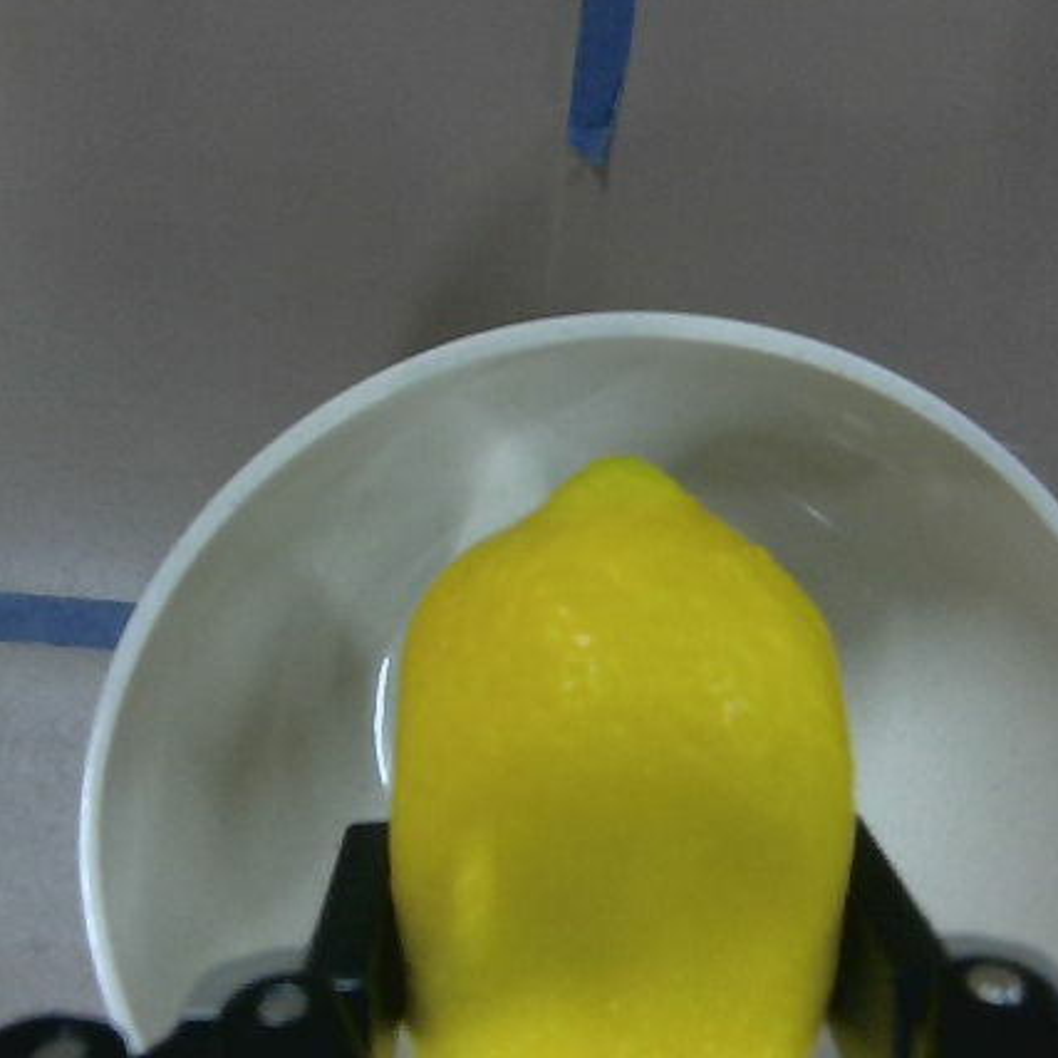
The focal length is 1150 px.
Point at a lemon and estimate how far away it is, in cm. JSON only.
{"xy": [623, 811], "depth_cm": 11.9}
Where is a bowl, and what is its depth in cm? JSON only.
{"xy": [1009, 734], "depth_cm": 18.4}
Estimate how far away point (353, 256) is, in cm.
21.6
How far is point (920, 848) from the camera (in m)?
0.201
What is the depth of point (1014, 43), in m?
0.212
